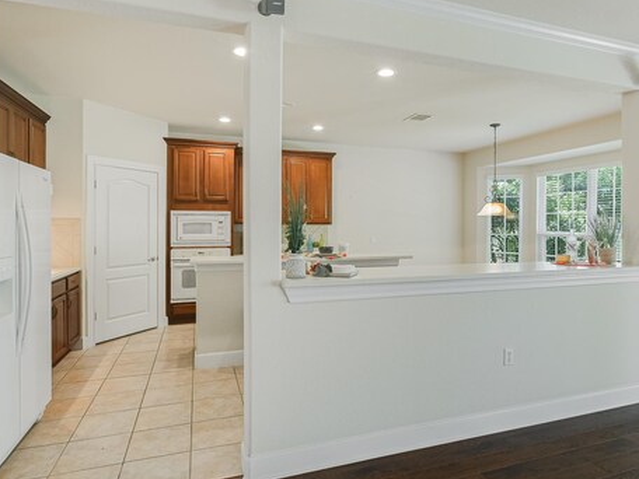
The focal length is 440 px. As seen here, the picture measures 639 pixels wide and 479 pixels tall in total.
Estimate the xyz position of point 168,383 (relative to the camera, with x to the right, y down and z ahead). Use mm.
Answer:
(-1261, 1206, 3839)

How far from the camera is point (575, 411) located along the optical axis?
3.02m

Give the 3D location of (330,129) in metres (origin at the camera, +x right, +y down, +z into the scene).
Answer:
(0.16, -1.54, 6.03)

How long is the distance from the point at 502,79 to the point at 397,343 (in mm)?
2616

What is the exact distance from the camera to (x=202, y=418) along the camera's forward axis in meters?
3.15

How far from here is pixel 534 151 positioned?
622 cm

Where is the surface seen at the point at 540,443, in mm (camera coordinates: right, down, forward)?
(1367, 1256, 2672)

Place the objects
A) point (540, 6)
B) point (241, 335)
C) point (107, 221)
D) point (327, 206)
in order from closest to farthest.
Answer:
point (540, 6) < point (241, 335) < point (107, 221) < point (327, 206)

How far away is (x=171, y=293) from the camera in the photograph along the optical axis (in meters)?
5.93

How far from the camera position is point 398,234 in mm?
7654

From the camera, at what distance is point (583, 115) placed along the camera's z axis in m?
4.97

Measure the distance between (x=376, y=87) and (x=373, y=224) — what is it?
3580 millimetres

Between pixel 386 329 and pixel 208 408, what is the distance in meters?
1.58

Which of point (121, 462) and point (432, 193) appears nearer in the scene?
point (121, 462)

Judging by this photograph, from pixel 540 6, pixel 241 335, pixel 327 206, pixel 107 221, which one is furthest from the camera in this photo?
pixel 327 206

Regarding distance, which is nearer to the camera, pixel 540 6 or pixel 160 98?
pixel 540 6

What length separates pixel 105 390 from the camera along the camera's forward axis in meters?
3.70

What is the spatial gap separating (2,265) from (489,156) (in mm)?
6782

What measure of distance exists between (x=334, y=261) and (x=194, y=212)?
92.7 inches

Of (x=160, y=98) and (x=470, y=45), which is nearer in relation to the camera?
(x=470, y=45)

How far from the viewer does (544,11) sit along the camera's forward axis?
2.61 metres

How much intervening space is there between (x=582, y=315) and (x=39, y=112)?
506cm

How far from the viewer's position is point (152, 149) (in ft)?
18.6
